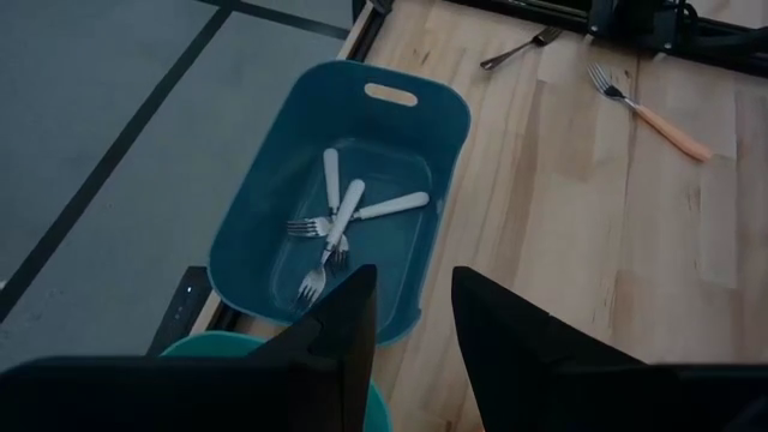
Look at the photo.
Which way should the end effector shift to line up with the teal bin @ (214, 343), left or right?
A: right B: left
B
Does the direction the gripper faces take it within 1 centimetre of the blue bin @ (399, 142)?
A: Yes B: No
B
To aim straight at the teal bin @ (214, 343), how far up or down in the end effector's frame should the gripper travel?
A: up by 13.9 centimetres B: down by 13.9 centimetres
B
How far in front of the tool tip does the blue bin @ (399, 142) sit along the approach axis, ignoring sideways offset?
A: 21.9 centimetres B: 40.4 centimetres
B
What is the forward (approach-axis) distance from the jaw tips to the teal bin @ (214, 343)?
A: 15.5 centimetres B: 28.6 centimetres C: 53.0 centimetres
A
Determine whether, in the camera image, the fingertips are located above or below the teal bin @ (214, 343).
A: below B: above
B
